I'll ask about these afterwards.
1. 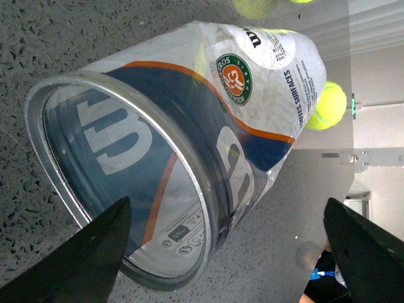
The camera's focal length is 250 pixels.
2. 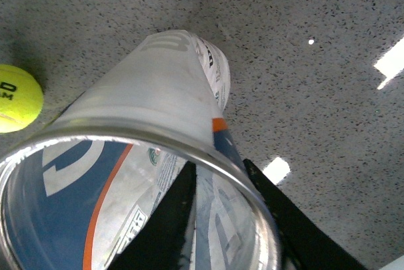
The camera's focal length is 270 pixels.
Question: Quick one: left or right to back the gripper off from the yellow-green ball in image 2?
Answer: Right

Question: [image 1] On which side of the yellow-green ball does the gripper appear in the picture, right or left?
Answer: Left

